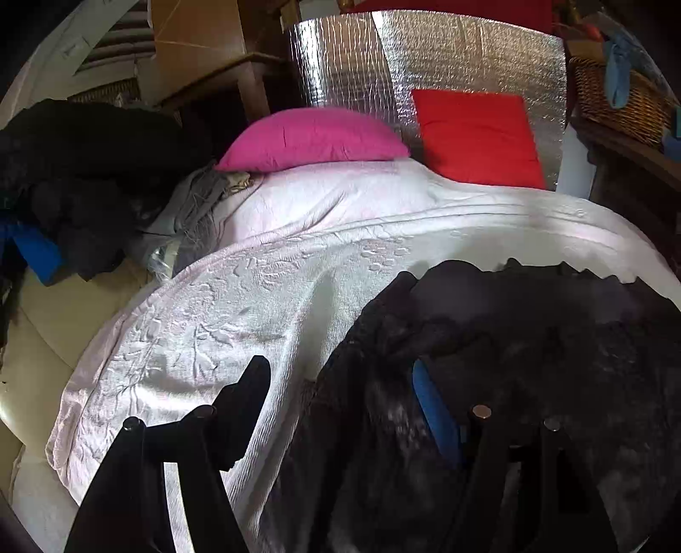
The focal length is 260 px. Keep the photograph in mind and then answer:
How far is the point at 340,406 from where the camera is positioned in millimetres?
146

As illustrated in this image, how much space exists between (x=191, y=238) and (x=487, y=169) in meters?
0.763

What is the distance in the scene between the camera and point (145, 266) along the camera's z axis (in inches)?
16.75

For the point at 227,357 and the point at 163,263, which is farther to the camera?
the point at 163,263

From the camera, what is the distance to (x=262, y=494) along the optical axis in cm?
15.5

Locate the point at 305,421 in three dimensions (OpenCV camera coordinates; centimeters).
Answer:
(-2.0, 7.7, 14.2)

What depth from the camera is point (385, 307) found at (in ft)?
0.743

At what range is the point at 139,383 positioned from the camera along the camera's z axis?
25.4 cm

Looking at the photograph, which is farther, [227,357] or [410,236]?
[410,236]

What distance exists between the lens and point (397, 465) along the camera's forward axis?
117 mm

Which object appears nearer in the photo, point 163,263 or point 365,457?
point 365,457

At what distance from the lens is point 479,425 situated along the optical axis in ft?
0.211

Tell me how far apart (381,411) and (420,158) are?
2.416ft

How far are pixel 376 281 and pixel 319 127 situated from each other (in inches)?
13.30

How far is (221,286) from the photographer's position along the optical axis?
384 mm

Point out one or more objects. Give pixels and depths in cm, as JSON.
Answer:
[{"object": "bed", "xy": [297, 263], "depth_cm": 39.0}]

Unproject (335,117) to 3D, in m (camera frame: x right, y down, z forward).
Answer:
(-0.009, -0.361, 0.448)

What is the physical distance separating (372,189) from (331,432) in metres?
0.447
